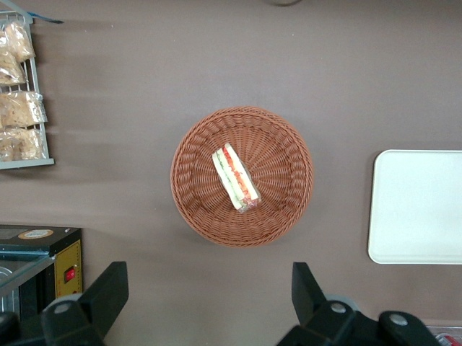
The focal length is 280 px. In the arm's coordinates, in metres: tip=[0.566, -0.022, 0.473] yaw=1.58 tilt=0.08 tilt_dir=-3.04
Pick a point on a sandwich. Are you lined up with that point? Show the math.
Sandwich: at (234, 176)
Going straight down, the gripper lands at: (227, 187)
Offset right in the image ~ 0.015 m
Offset up in the image ~ 0.020 m
Image right, in the arm's axes = (cos(yaw), sin(yaw)) = (cos(1.58), sin(1.58)) = (-0.009, 1.000)
Image up, in the arm's axes = (-sin(yaw), cos(yaw)) = (-1.000, -0.009)
Move = offset right * image right + offset up * image up = 0.015 * (-0.009, 1.000) + 0.020 * (-1.000, -0.009) = (-0.020, 0.015) m
New position = tip + move = (0.566, -0.022) + (-0.020, 0.015) = (0.546, -0.007) m
Length of the move = sqrt((-0.020)**2 + 0.015**2) = 0.025 m
Lined up (within 0.02 m)? 0.025 >= 0.02, so no
